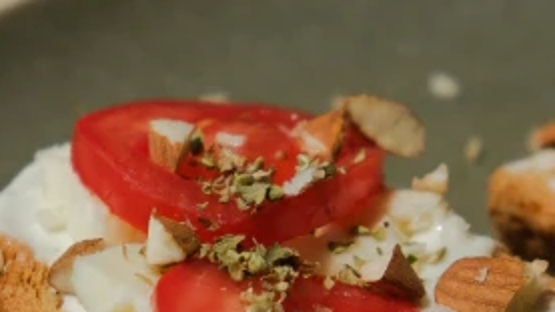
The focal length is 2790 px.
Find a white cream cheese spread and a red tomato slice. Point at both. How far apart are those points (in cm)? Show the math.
White cream cheese spread: pixel (133, 281), depth ~ 42.3 cm
Red tomato slice: pixel (183, 195), depth ~ 42.7 cm
Offset in the image plane ~ 1.5 cm
Depth offset = 42.7 - 42.3 = 0.4 cm
Straight-line distance = sqrt(offset in the image plane**2 + depth offset**2) = sqrt(1.5**2 + 0.4**2) = 1.6 cm
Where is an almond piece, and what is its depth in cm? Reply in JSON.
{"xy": [485, 289], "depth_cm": 42.3}
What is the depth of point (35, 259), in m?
0.44
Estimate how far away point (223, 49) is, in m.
0.53
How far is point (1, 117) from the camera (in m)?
0.50
